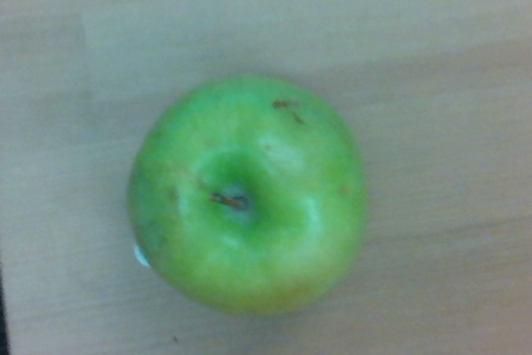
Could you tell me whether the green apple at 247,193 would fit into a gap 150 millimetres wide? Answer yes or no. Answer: yes
